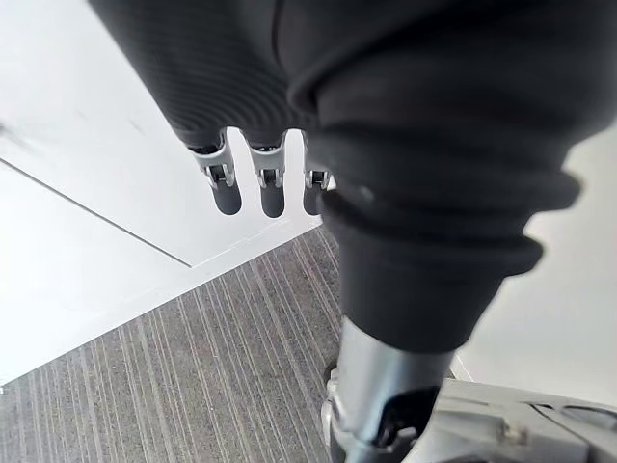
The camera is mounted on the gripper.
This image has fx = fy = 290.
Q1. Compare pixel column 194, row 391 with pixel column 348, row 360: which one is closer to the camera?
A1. pixel column 348, row 360

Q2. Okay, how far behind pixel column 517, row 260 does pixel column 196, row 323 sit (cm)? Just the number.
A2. 54.7

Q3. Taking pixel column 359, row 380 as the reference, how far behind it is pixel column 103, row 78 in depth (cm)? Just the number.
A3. 19.1

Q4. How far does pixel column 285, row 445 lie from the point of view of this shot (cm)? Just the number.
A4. 51.0

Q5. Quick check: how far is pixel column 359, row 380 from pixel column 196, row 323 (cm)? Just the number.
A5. 61.4

